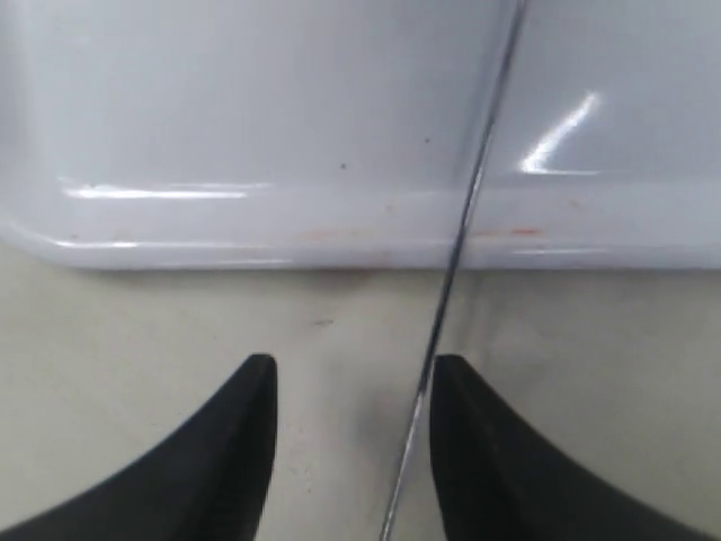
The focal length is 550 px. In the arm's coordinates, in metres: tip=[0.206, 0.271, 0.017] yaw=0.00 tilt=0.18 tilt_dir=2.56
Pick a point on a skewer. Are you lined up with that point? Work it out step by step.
Skewer: at (450, 271)
Going straight down, the gripper lands at: (370, 344)
Error right in the picture ≈ 0.020 m
Error up in the picture ≈ 0.021 m
Picture right, in the arm's axes = (cos(yaw), sin(yaw)) = (cos(0.00), sin(0.00)) = (1.000, 0.000)
Picture up, in the arm's axes = (-sin(yaw), cos(yaw)) = (0.000, 1.000)
Move = error right × picture right + error up × picture up = 0.020 × (1.000, 0.000) + 0.021 × (0.000, 1.000) = (0.020, 0.021) m
Goal = tip + move = (0.206, 0.271) + (0.020, 0.021) = (0.226, 0.292) m
Length of the move = √(0.020² + 0.021²) = 0.029 m
Lined up (within 0.02 m)? 0.029 ≥ 0.02, so no
